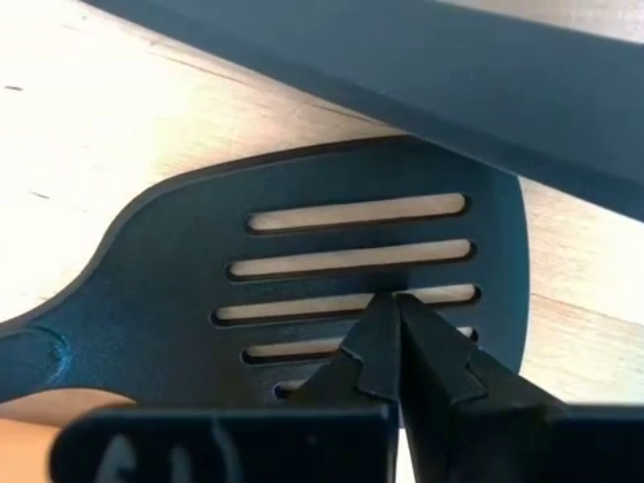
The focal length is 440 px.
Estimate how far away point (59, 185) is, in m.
0.099
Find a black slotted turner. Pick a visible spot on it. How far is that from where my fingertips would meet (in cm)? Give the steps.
Where the fingertips would meet: pixel (400, 314), depth ≈ 10.9 cm
Black slotted turner: pixel (125, 337), depth ≈ 10.6 cm
Ahead = object depth - fingertip depth = 10.6 - 10.9 = -0.3 cm
Right of the fingertips ≈ -6.8 cm
Down from the fingertips ≈ 0.5 cm
Total distance = √(ahead² + right² + down²) = √((-0.3)² + (-6.8)² + 0.5²) = 6.8 cm
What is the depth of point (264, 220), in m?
0.100
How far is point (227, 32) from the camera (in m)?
0.078
